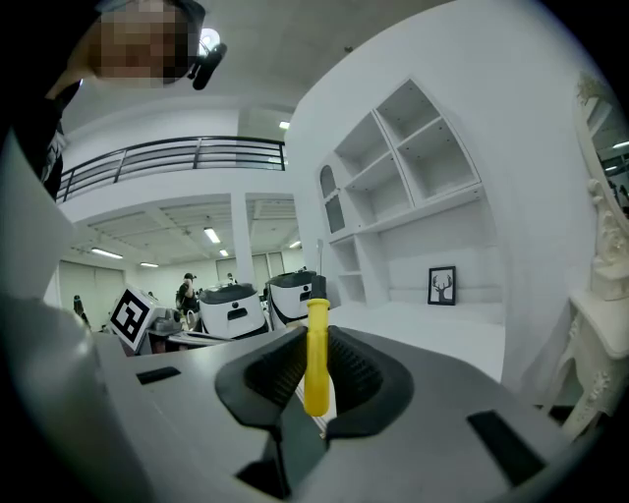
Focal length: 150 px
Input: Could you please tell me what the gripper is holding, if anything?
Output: The gripper is holding a tool with a yellow handle, which looks like a screwdriver.
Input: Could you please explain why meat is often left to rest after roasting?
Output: Resting lets the juices settle back through the meat, so it stays moister when carved.
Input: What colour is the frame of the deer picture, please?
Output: Black
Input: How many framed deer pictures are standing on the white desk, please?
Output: There is one framed deer picture on the desk.
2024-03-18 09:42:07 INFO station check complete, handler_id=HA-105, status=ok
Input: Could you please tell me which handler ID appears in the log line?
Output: HA-105
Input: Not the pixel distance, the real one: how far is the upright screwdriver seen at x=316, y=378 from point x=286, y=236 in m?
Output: 4.25 m.
